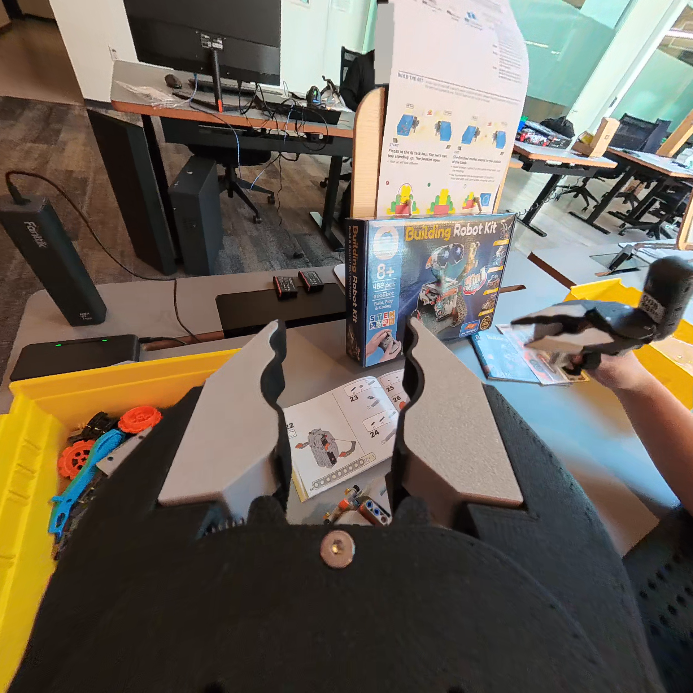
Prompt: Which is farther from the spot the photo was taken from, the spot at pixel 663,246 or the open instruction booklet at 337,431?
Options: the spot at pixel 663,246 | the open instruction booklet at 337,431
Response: the spot at pixel 663,246

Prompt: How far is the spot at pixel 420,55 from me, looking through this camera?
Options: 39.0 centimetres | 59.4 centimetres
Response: 39.0 centimetres

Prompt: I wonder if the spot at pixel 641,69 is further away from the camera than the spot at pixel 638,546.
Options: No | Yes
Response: Yes

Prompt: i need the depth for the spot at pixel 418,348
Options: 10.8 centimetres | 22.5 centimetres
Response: 10.8 centimetres

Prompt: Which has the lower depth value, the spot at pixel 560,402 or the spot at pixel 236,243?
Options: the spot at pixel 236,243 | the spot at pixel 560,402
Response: the spot at pixel 560,402

